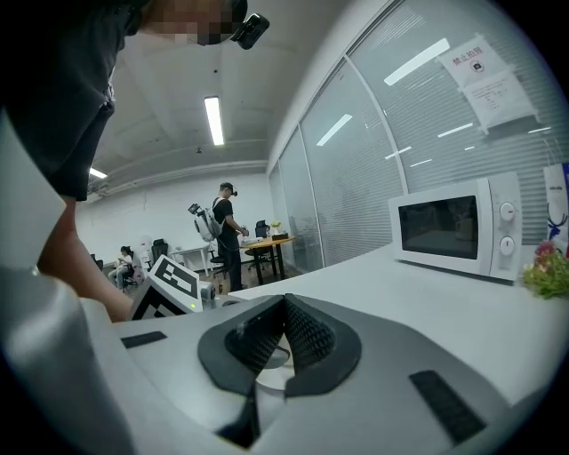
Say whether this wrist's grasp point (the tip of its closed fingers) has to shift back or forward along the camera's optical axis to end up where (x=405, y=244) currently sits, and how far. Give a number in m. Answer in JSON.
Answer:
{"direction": "forward", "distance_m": 0.272}

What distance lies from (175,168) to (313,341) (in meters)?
4.508

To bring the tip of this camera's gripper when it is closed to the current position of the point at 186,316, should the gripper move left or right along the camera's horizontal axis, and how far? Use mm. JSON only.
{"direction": "left", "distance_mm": 50}

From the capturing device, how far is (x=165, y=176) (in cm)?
258.1

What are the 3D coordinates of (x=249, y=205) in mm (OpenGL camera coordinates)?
(-967, 615, -3507)

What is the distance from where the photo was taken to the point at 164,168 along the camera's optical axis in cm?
281.1

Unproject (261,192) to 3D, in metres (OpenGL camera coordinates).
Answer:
(-0.655, 1.005, -3.621)

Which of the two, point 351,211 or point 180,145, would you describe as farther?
point 180,145

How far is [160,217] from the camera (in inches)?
110.60

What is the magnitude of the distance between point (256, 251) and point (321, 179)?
58.71 inches

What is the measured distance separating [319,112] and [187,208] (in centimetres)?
354.5

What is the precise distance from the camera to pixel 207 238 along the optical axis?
5.627 feet

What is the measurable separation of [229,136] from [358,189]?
3484 millimetres

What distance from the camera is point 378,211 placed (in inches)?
32.99

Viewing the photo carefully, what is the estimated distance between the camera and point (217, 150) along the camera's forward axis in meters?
3.230

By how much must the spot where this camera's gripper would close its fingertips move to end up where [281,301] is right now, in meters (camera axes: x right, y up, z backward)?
(0.004, -0.005, 0.007)

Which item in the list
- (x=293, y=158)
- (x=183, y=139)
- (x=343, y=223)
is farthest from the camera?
(x=183, y=139)

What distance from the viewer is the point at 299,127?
159.6 cm

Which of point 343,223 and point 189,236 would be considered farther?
point 189,236

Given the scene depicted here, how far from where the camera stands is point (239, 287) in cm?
181.3

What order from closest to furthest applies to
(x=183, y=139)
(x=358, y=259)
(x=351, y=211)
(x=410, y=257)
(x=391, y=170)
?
(x=410, y=257)
(x=358, y=259)
(x=391, y=170)
(x=351, y=211)
(x=183, y=139)

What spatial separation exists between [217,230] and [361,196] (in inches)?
69.70

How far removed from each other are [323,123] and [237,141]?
2.235 meters

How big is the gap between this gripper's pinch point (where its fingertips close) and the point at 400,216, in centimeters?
50.8

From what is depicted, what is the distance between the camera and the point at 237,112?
7.468ft

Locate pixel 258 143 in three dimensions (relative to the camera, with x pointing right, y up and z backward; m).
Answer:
(-0.797, 2.496, -3.519)

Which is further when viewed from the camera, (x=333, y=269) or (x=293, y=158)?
(x=293, y=158)
